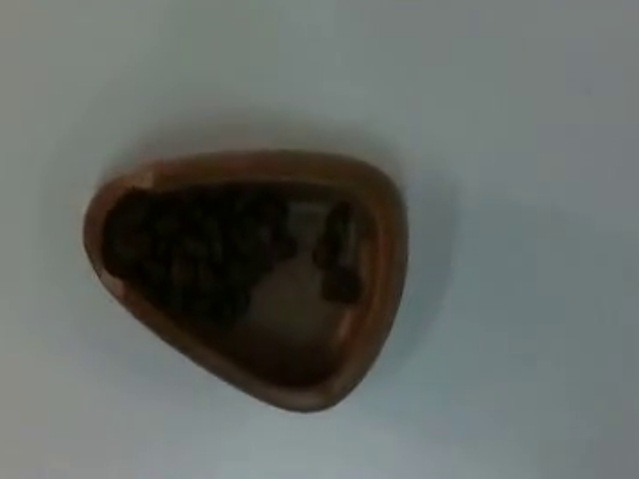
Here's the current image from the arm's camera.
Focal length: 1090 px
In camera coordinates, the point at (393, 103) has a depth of 335 mm.
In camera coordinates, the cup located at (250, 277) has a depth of 335 mm.
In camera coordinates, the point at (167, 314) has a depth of 321 mm.
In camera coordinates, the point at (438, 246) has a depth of 337 mm.
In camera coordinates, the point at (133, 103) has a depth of 336 mm.
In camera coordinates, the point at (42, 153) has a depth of 338 mm.
